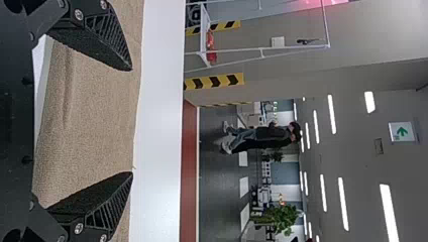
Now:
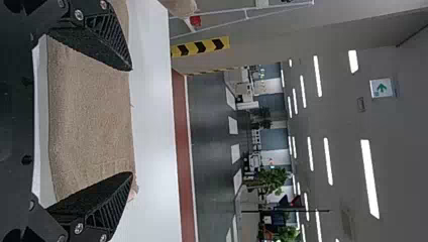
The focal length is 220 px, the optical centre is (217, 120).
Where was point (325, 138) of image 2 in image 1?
[340, 178]
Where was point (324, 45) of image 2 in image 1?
[338, 86]
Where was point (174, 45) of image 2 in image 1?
[188, 78]
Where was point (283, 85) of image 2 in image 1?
[295, 118]
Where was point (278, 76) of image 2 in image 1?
[290, 109]
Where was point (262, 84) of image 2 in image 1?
[275, 116]
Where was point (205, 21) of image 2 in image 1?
[221, 58]
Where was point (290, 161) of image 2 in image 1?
[301, 198]
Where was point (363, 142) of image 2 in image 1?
[383, 187]
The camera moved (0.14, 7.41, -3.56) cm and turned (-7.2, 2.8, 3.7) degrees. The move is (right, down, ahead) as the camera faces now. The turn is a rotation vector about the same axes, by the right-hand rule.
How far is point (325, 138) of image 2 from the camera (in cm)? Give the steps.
Same point in image 1: (340, 178)
Lens distortion: small
Without the rotation = (340, 178) rotated by (7.2, -2.8, -3.7) degrees = (326, 141)
Parallax in y = 141 − 138 = 3 px, too small to triangulate
Depth by eye ≈ 602.6 cm
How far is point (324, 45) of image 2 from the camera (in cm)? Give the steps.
Same point in image 1: (338, 86)
Lens distortion: small
Without the rotation = (338, 86) rotated by (7.2, -2.8, -3.7) degrees = (324, 51)
Parallax in y = 51 − 45 = 6 px, too small to triangulate
Depth by eye ≈ 242.4 cm
